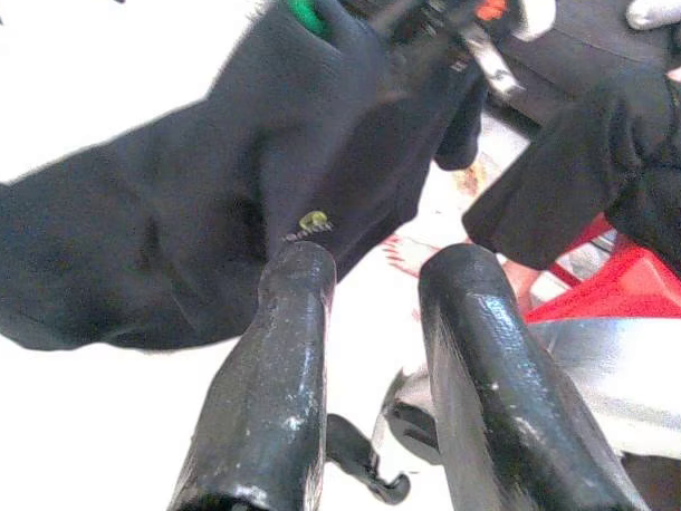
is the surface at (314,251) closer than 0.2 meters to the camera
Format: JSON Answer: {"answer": true}
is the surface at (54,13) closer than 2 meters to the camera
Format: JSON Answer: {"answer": true}
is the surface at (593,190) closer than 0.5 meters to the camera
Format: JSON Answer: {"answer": false}
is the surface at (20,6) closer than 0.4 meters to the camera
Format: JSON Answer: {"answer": false}
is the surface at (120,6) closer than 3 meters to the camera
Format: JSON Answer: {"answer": true}
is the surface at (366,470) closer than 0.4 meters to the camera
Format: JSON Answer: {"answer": false}
